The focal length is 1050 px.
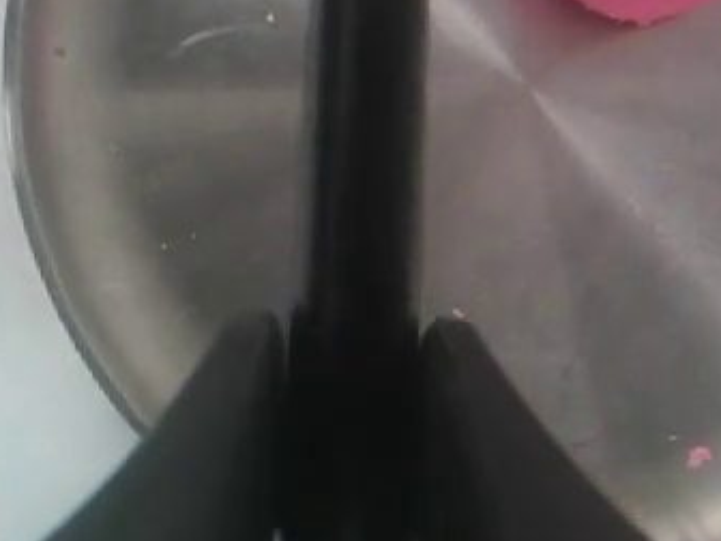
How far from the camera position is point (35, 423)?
25.4 cm

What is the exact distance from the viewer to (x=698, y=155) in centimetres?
26.1

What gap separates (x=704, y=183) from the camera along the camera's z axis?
0.856 feet

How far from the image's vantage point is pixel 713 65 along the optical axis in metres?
0.26

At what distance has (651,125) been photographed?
26.0 centimetres

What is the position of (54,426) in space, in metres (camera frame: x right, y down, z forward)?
(-0.072, 0.036, 0.254)

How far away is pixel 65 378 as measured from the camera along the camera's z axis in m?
0.25

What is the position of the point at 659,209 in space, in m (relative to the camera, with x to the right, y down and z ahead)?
(0.073, -0.015, 0.259)

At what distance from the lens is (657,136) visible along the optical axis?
0.26 meters

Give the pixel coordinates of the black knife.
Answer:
(372, 26)

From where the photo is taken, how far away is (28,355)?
0.835ft
